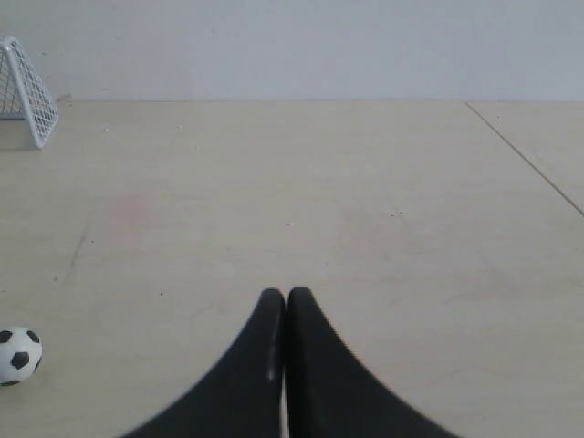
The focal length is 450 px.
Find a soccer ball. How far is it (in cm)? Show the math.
Location: (21, 347)
Opposite edges: (20, 328), (20, 380)
Size in pixels = 380 − 328 = 52 px
Actual size ≈ 3.4 cm
Distance from the camera = focal length × actual size ÷ size in pixels = 450 × 3.4 ÷ 52 = 29.4 cm
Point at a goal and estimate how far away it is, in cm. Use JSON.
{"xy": [25, 98], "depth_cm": 49.6}
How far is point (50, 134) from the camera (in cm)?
56.7
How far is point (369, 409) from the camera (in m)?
0.066
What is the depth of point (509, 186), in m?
0.497
